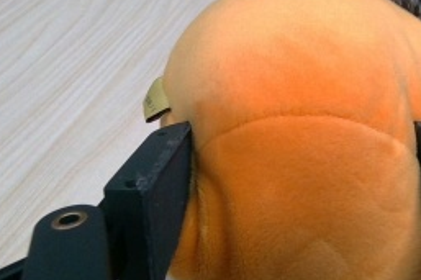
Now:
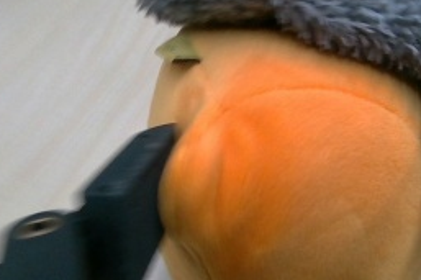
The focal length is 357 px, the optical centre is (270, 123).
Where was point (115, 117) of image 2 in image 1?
[131, 65]
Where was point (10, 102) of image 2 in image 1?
[21, 40]
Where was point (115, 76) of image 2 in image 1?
[132, 24]
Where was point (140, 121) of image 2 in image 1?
[156, 72]
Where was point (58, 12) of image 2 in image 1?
out of view
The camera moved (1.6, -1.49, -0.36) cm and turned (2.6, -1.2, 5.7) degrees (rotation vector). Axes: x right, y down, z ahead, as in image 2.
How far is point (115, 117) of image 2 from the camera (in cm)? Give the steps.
Match in image 1: (131, 65)
Lens distortion: small
With the camera's turn undone = (131, 65) rotated by (-2.6, 1.2, -5.7) degrees = (136, 95)
Parallax in y = 95 - 117 = -22 px
Pixels from centre = 95 - 123 = -28 px
Depth = (focal length * move down - pixels from centre * move ahead) / parallax = (357 * (-1.49) - (-28) * (-0.36)) / (-22) = (-531.93 - 10.08) / (-22) = -542.01 / (-22) = 24.6 cm
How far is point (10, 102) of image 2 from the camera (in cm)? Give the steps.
Match in image 1: (21, 40)
Lens distortion: small
With the camera's turn undone = (21, 40) rotated by (-2.6, 1.2, -5.7) degrees = (28, 82)
Parallax in y = 82 - 102 = -20 px
Pixels from centre = 82 - 123 = -41 px
Depth = (focal length * move down - pixels from centre * move ahead) / parallax = (357 * (-1.49) - (-41) * (-0.36)) / (-20) = (-531.93 - 14.76) / (-20) = -546.69 / (-20) = 27.3 cm
